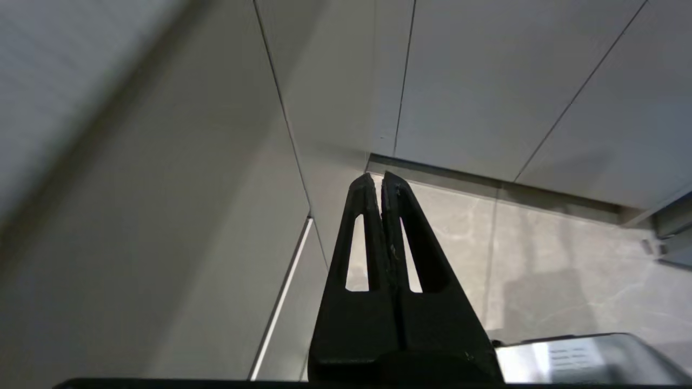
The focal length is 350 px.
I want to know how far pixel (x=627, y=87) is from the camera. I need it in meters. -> 0.594 meters.
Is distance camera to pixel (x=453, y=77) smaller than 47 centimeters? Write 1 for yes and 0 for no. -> 0
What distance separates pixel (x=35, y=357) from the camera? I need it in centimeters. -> 14.0 centimeters.
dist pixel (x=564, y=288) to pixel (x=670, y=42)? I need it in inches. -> 23.0 inches.
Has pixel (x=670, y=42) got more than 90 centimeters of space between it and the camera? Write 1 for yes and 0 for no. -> 0
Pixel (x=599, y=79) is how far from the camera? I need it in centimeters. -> 59.5 centimeters.
